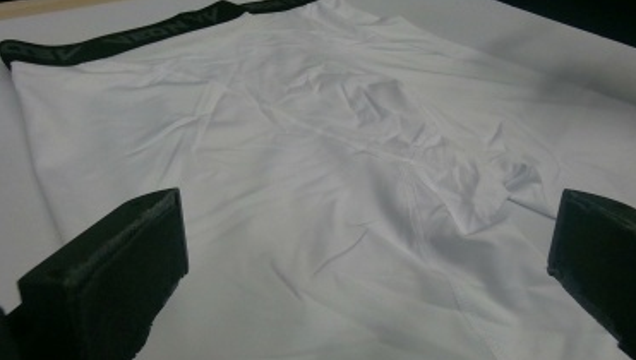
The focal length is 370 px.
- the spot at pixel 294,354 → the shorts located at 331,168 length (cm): 11.2
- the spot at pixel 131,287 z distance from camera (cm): 6.9
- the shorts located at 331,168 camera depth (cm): 23.0
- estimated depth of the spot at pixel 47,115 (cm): 23.8
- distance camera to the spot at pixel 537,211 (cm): 22.4
